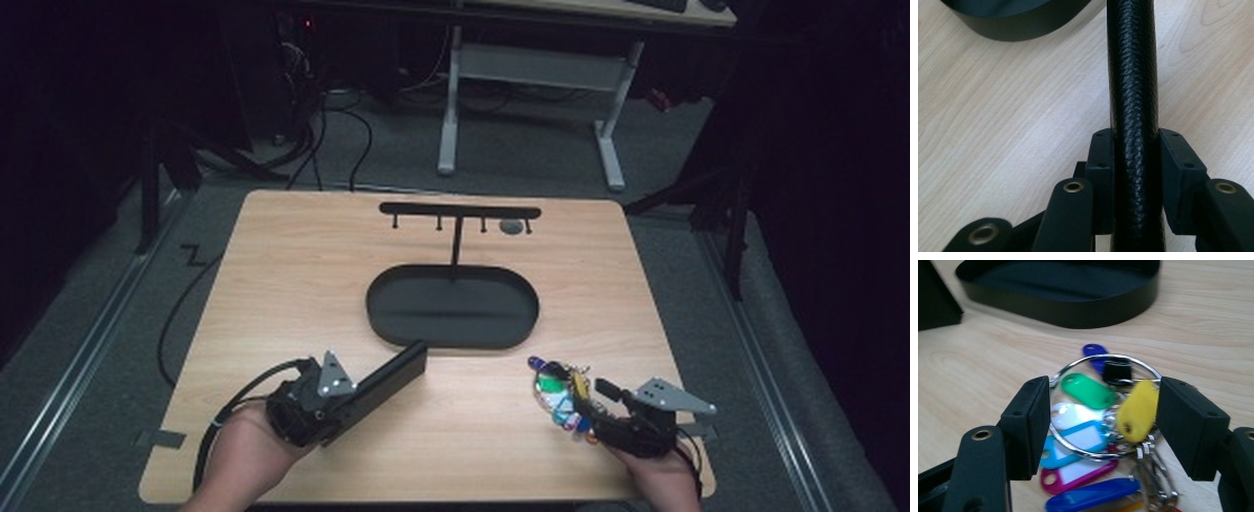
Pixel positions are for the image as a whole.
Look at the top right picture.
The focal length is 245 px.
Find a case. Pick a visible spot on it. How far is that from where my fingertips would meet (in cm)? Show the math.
Where the fingertips would meet: pixel (1132, 151), depth ≈ 11.4 cm
Case: pixel (1131, 85), depth ≈ 9.8 cm
Ahead = object depth − fingertip depth = 9.8 − 11.4 = -1.6 cm
Right of the fingertips ≈ -0.1 cm
Down from the fingertips ≈ -2.8 cm
Total distance = √(ahead² + right² + down²) = √((-1.6)² + (-0.1)² + (-2.8)²) = 3.2 cm
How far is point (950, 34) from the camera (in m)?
0.229
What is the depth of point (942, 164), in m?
0.198
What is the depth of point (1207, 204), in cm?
6.9
